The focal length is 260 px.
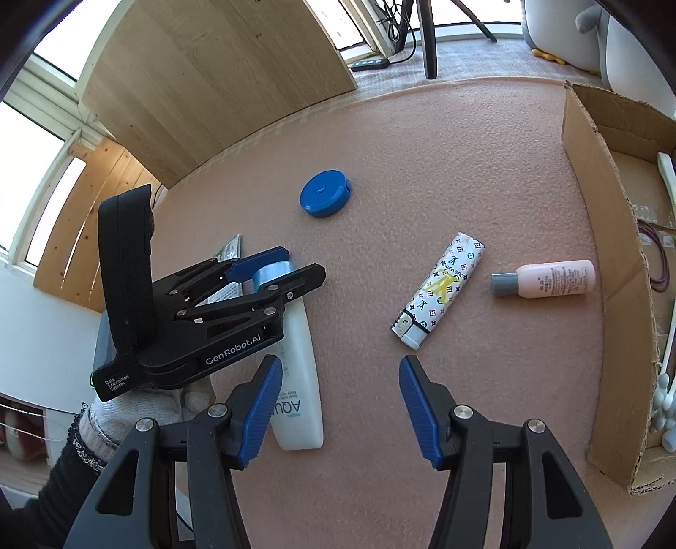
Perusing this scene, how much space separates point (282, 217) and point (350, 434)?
8.34 inches

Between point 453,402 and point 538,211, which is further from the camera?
point 538,211

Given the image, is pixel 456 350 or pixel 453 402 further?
pixel 456 350

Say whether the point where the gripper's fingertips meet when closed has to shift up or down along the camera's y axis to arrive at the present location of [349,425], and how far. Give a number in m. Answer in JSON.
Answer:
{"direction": "down", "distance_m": 0.054}

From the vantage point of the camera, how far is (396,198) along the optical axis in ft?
0.653

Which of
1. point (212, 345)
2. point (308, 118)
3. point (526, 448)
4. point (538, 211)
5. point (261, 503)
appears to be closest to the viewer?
point (526, 448)

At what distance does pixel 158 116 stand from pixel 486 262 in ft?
1.988

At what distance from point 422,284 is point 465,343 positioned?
0.047 meters

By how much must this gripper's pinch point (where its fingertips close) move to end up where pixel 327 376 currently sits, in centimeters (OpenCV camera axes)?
(-1.0, 2.3, 5.2)

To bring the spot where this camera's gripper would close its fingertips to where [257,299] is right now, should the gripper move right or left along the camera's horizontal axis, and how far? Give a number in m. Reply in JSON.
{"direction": "left", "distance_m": 0.049}

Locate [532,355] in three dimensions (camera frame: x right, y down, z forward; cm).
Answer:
(11.5, 3.7, 12.0)

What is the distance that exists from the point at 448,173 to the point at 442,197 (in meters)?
0.026

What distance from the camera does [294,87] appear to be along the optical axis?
0.299m

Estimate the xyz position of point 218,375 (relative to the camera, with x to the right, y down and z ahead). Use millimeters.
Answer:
(-123, 83, 236)

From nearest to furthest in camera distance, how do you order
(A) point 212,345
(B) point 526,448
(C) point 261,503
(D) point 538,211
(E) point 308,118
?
(B) point 526,448
(A) point 212,345
(D) point 538,211
(C) point 261,503
(E) point 308,118

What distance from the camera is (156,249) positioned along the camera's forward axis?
442mm

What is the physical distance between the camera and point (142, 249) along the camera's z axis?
0.090 meters

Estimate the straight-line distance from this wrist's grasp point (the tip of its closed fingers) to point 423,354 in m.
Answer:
0.058

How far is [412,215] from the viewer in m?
0.188

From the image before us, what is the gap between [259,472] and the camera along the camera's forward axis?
180mm

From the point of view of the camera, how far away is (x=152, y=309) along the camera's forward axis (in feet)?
0.337

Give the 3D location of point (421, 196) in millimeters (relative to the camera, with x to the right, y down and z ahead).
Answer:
(64, -77, 189)

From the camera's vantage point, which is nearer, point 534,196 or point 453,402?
point 453,402

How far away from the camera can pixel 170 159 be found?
17.84 inches

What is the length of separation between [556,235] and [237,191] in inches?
14.55

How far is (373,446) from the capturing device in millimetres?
149

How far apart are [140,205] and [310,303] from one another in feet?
0.480
